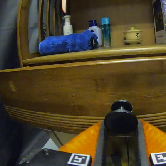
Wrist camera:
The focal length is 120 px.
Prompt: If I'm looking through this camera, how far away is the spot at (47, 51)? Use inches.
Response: 15.0 inches.

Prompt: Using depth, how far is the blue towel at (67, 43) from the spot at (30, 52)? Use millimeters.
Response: 130 millimeters.

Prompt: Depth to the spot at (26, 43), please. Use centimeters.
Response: 34.1 centimeters.

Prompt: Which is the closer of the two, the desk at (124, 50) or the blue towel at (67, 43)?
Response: The desk.

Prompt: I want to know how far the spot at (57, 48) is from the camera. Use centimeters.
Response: 36.8 centimeters.

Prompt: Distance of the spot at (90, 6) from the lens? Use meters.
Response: 0.543 meters.

